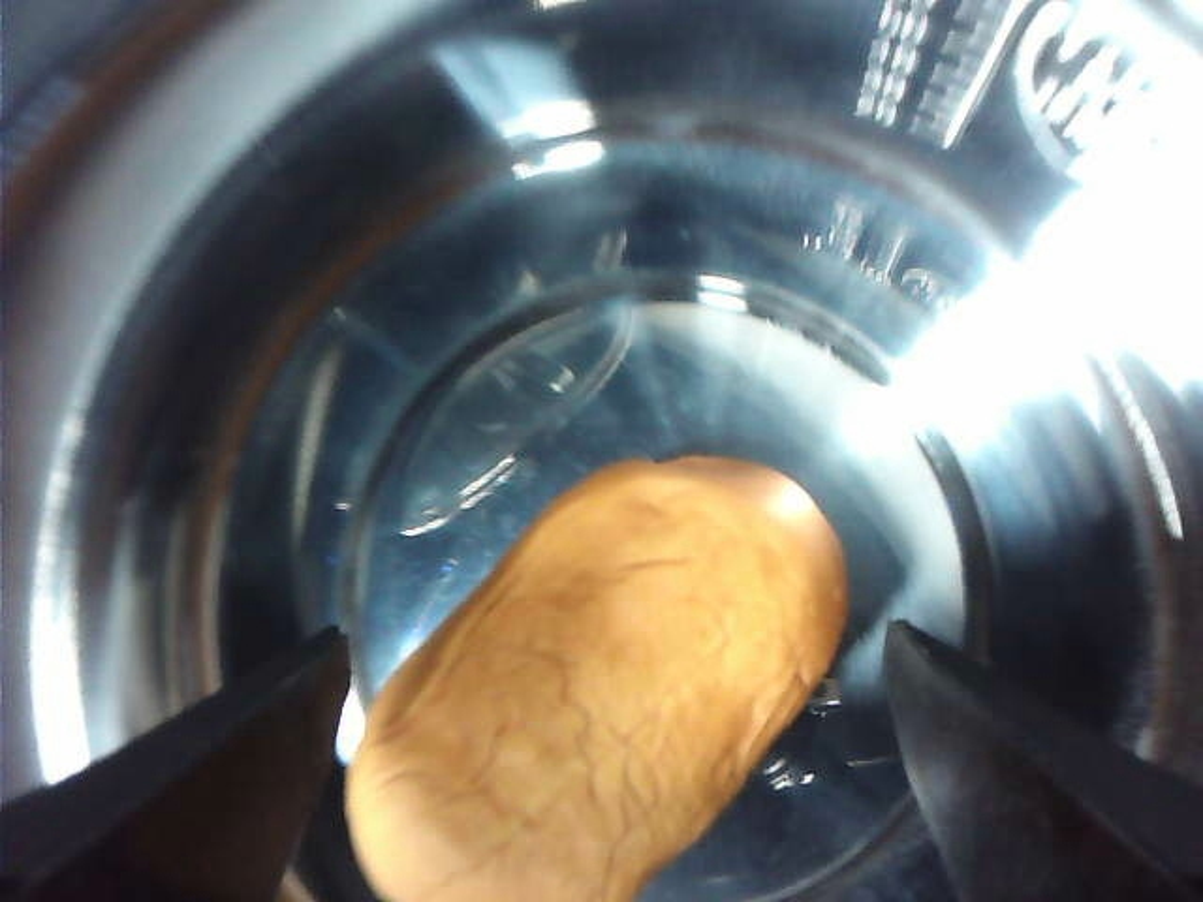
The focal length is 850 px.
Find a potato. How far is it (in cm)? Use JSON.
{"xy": [587, 713], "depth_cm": 11.1}
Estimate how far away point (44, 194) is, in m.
0.127
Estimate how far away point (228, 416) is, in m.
0.171
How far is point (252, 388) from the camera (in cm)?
17.1
